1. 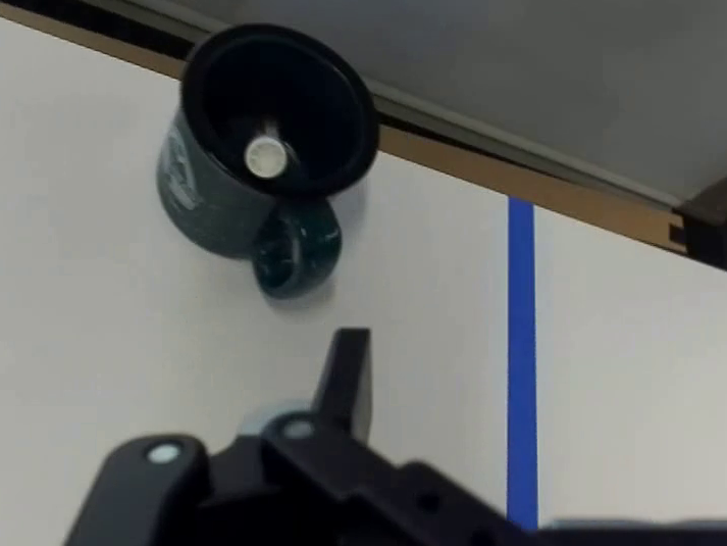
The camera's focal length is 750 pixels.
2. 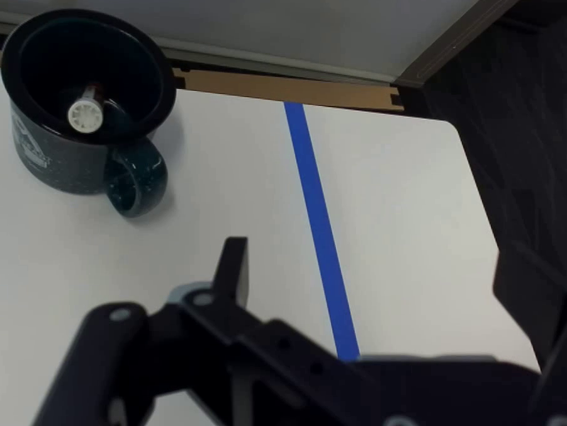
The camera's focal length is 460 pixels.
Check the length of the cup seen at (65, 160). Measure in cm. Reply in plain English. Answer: About 13.0 cm.
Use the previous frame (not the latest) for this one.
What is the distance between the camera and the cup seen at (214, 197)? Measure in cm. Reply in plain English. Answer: Depth: 37.6 cm.
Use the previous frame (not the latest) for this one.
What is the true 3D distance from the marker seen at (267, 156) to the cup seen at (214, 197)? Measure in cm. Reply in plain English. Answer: ~4.5 cm
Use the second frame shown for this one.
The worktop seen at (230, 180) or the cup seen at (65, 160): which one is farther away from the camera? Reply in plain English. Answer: Farther: the worktop
